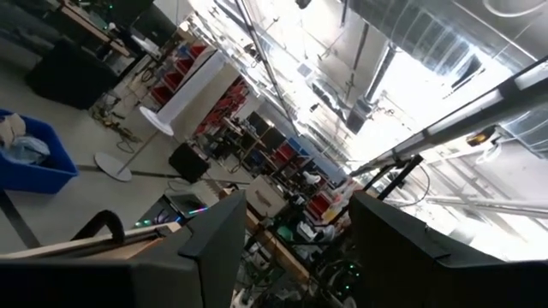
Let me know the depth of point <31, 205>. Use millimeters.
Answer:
Around 1650 millimeters
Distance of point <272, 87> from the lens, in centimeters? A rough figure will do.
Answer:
Around 586 centimeters
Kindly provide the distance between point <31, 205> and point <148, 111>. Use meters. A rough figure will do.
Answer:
Around 1.31 meters
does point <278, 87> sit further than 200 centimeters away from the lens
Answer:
Yes
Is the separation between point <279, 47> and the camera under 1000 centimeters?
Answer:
Yes
